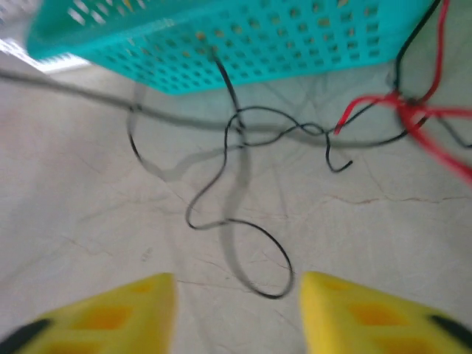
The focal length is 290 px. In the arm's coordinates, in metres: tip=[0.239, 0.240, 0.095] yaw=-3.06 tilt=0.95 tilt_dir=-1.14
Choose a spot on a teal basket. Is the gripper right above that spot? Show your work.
Teal basket: pixel (159, 43)
Where the gripper would land: (301, 294)
Gap right in the image ≈ -0.048 m
Gap up in the image ≈ 0.133 m
Image right, in the arm's axes = (cos(yaw), sin(yaw)) = (cos(-3.06), sin(-3.06)) = (-0.997, -0.082)
Image up, in the arm's axes = (-sin(yaw), cos(yaw)) = (0.082, -0.997)
Move = gap right * image right + gap up * image up = -0.048 * (-0.997, -0.082) + 0.133 * (0.082, -0.997) = (0.059, -0.129) m
New position = tip + move = (0.239, 0.240) + (0.059, -0.129) = (0.298, 0.111) m
Length of the move = sqrt(0.059^2 + (-0.129)^2) = 0.142 m
Lined up (within 0.02 m)? 0.142 >= 0.02, so no
